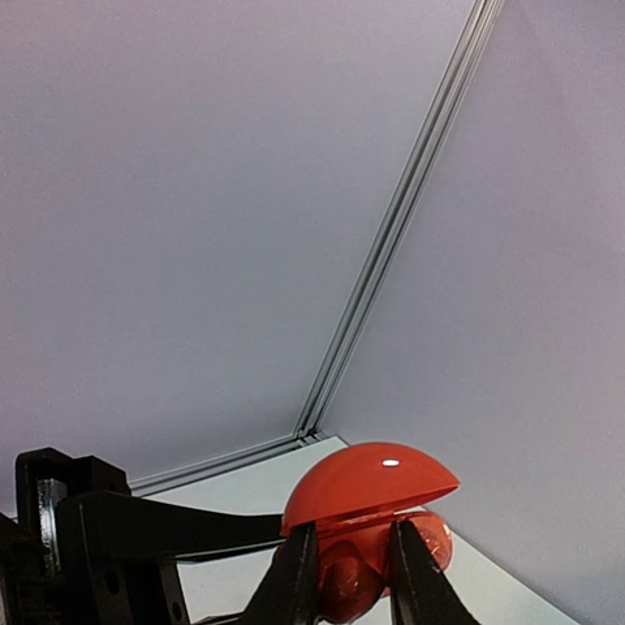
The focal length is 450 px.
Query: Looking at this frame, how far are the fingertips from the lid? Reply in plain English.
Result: Around 0.6 inches to the lid.
